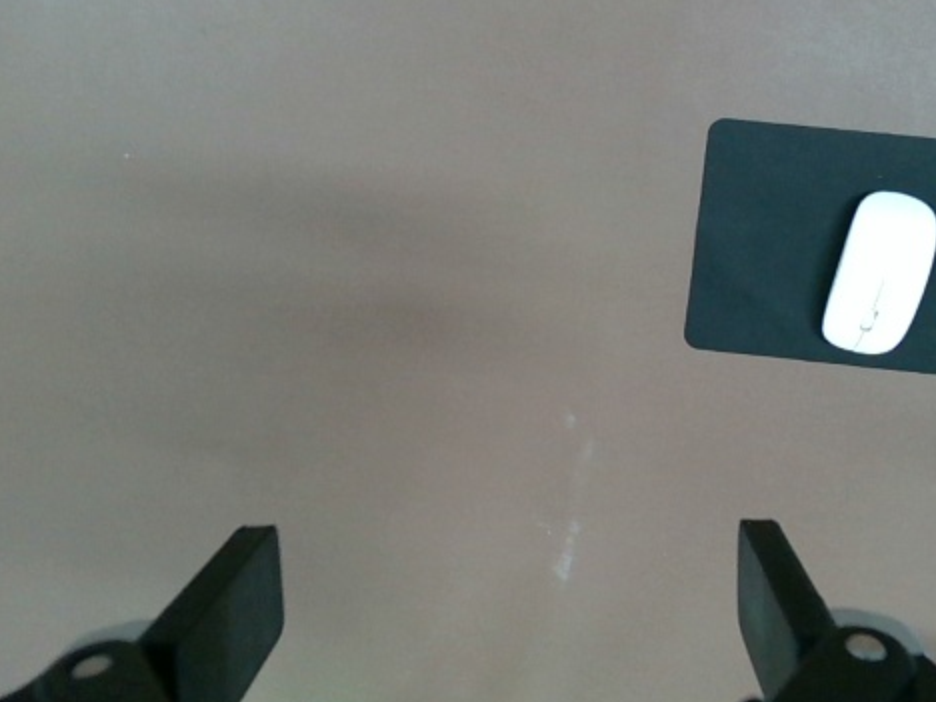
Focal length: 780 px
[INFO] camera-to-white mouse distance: 509 millimeters
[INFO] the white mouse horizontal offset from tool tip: 223 millimeters right
